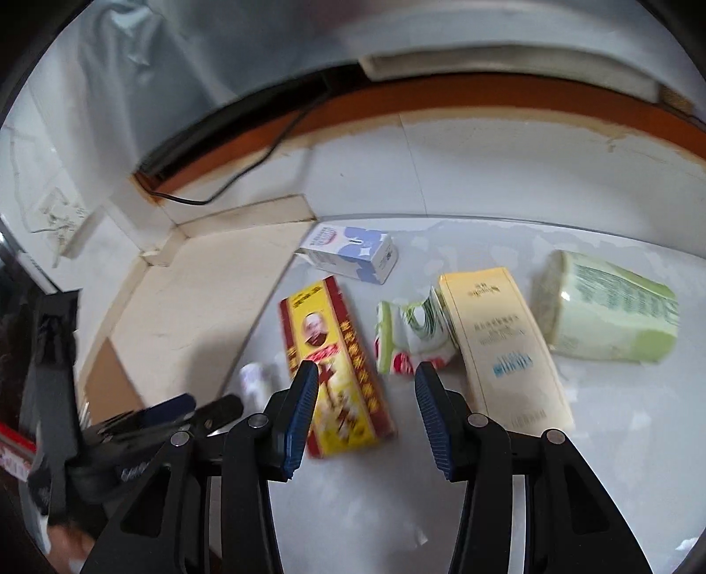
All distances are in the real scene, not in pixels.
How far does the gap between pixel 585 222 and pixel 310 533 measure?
36.2 cm

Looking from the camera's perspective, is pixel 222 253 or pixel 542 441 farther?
pixel 222 253

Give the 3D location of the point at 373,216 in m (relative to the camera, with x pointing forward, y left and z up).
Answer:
(0.306, -0.014, 0.098)

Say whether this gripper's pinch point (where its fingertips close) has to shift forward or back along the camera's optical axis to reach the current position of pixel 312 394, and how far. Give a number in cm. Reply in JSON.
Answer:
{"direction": "back", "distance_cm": 2.5}

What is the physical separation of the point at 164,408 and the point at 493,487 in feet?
0.753

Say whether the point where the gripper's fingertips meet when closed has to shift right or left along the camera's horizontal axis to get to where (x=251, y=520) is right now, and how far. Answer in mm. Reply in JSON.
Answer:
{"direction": "left", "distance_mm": 25}

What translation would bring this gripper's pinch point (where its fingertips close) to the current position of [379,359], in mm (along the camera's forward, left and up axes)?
(60, -12, -4)

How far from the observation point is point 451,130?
0.188 meters

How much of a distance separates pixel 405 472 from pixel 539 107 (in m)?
0.280

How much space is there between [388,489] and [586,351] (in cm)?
15.5

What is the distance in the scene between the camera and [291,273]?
0.301 meters

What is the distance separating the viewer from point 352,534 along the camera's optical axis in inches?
5.37

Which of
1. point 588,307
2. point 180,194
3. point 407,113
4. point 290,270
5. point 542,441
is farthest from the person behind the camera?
point 180,194

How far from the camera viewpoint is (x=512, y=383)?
125 millimetres

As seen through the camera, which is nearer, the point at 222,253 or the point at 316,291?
the point at 316,291

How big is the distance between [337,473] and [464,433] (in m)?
0.134

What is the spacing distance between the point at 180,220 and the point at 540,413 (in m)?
0.643

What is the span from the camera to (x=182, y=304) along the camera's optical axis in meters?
0.364

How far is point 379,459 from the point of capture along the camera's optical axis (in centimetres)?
16.4

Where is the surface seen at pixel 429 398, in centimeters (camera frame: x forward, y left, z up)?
(9.1, -2.5, -3.4)

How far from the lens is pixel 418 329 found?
0.663 feet

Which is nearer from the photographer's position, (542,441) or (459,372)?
(542,441)

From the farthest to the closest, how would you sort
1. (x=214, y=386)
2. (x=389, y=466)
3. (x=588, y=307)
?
(x=214, y=386) → (x=389, y=466) → (x=588, y=307)

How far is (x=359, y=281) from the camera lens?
258 millimetres

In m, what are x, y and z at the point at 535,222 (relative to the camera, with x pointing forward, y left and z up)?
(0.227, -0.176, 0.079)

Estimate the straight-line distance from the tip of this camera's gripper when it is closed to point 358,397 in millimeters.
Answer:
46

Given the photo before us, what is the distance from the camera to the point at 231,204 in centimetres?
37.7
